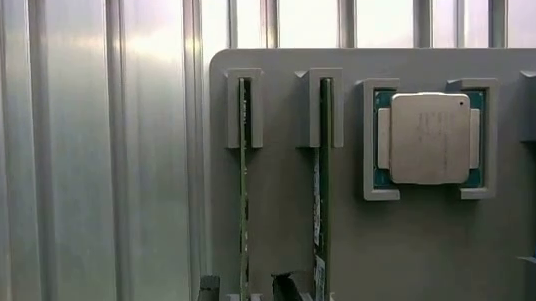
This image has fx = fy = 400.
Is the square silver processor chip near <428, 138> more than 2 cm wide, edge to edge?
Yes
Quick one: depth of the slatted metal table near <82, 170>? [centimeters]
20.4 cm
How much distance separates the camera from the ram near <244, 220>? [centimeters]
18.3 cm
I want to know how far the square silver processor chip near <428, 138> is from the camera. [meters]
0.184 m
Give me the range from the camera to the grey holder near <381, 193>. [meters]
0.187 m
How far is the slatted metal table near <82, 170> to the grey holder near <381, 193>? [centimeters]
15.0 cm
